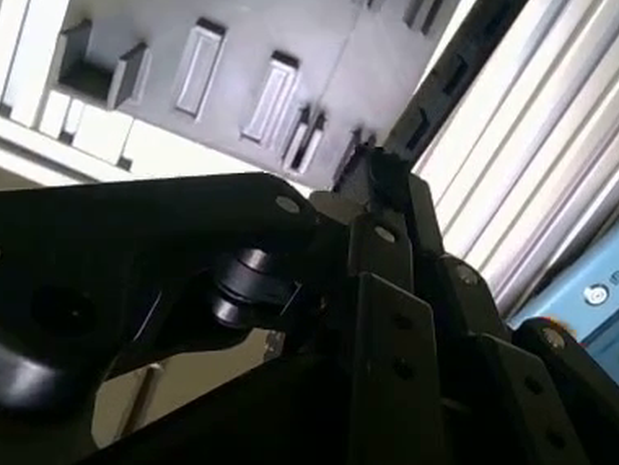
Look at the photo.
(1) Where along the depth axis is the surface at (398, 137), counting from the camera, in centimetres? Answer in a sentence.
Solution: The surface at (398, 137) lies at roughly 16.6 cm from the camera.
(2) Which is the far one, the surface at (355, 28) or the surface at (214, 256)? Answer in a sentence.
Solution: When the surface at (355, 28) and the surface at (214, 256) are compared by camera distance, the farther is the surface at (355, 28).
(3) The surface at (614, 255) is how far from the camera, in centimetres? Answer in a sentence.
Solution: The distance between the lens and the surface at (614, 255) is 40.7 cm.
